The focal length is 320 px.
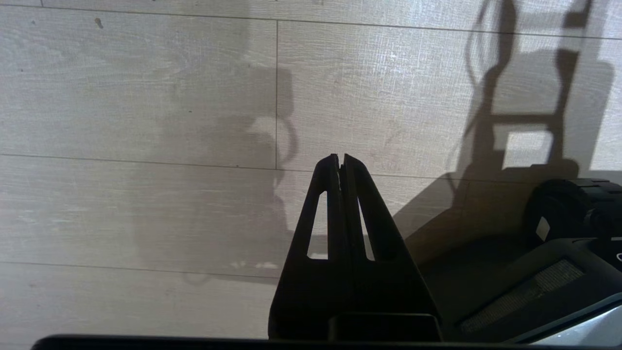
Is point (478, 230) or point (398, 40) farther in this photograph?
point (478, 230)

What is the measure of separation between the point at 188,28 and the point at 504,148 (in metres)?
0.45

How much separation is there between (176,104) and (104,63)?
100mm

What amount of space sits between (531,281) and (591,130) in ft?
0.91

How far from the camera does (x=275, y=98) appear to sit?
1.371 ft

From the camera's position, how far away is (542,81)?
402 millimetres

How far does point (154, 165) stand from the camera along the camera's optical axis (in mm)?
458

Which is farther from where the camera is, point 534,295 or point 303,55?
point 303,55

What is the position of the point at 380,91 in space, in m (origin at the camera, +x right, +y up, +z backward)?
(0.088, 0.113, -0.412)

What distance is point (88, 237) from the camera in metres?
0.51

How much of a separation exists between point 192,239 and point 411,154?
1.195ft

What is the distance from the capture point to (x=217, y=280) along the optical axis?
0.54 metres

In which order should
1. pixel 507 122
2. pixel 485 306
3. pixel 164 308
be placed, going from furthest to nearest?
pixel 164 308
pixel 507 122
pixel 485 306

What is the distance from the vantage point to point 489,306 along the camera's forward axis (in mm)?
302

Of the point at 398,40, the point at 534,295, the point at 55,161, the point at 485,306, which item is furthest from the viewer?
the point at 55,161

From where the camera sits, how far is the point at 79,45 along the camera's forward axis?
0.40m

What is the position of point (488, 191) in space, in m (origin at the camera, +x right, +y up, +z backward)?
(0.259, -0.021, -0.465)

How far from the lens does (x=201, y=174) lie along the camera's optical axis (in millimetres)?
462

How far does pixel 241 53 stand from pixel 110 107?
7.79 inches

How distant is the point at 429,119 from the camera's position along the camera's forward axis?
16.74 inches

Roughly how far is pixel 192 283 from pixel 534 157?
56.9 centimetres

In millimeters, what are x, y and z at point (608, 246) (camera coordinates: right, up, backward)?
(270, -63, -287)

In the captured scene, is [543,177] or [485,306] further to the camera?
[543,177]
